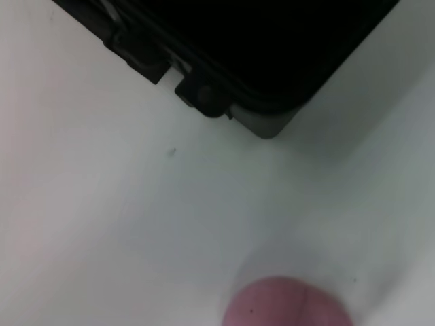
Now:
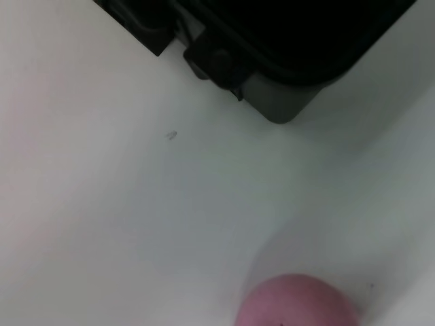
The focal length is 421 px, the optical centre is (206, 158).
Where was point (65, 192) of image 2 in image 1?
[79, 207]
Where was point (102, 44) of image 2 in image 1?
[107, 73]
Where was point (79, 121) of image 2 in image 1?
[88, 143]
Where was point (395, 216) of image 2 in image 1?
[375, 216]
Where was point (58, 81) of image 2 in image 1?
[68, 108]
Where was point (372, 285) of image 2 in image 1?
[356, 280]
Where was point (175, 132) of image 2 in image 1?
[174, 149]
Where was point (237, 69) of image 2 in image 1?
[219, 102]
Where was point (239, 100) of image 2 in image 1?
[230, 118]
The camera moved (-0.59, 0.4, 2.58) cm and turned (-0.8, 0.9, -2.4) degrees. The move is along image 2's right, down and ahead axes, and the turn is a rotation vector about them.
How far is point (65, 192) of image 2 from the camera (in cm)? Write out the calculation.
In image 1: (79, 207)
Lens distortion: small
With the camera's turn undone = (79, 207) rotated by (0.8, -0.9, 2.4) degrees = (70, 196)
Disparity in x = 70 - 65 = 5 px, too small to triangulate
Estimated depth ≈ 22.8 cm
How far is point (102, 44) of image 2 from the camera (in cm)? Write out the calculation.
In image 1: (107, 73)
Lens distortion: small
With the camera's turn undone = (107, 73) rotated by (0.8, -0.9, 2.4) degrees = (103, 62)
Disparity in y = 62 - 44 = 18 px
Pixels from centre = 62 - 158 = -96 px
Depth = (focal length * move down - pixels from centre * move ahead) / disparity = (421 * 0.4 - (-96) * 2.58) / 18 = (168.4 - (-247.68)) / 18 = 416.08 / 18 = 23.1 cm
